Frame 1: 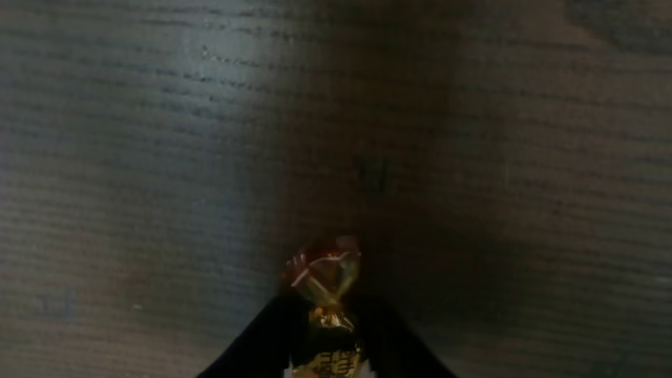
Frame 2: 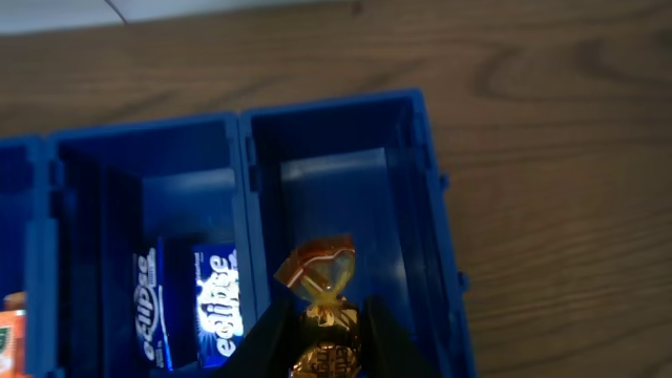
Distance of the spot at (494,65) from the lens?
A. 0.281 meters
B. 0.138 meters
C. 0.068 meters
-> A
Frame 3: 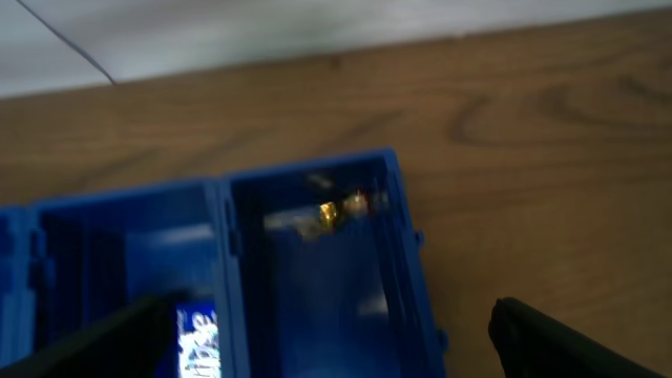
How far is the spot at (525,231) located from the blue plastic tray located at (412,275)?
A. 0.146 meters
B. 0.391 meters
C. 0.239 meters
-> A
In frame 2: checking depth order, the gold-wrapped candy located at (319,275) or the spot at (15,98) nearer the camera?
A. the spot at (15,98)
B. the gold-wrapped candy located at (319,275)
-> B
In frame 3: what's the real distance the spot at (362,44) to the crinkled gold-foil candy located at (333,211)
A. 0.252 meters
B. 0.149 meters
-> B
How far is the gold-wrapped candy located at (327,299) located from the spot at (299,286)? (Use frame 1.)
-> 0.007 meters.
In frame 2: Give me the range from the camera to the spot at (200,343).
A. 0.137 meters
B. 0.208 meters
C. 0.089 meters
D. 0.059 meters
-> B
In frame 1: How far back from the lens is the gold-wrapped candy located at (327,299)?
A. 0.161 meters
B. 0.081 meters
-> B
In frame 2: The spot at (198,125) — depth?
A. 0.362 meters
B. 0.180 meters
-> B
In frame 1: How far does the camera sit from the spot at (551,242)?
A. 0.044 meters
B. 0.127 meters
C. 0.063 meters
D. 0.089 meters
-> D
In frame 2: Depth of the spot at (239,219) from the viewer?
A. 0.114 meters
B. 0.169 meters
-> B
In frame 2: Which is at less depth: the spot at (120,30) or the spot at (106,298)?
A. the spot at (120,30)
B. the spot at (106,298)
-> B
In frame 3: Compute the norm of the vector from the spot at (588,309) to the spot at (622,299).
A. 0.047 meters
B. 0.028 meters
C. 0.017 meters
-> B
